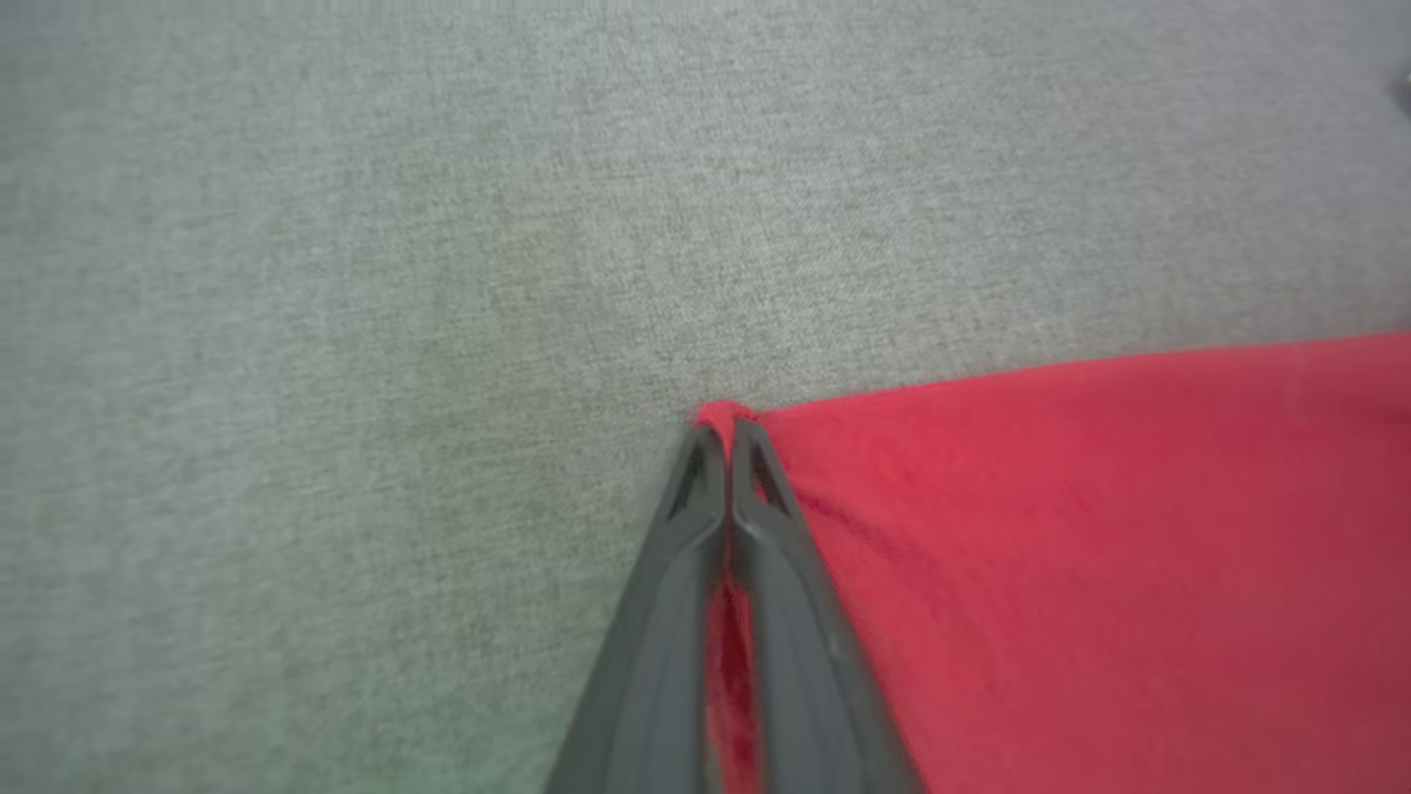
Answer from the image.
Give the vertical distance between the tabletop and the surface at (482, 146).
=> Its height is 0.0 cm.
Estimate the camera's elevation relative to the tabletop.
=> The camera is at 9.1 cm.
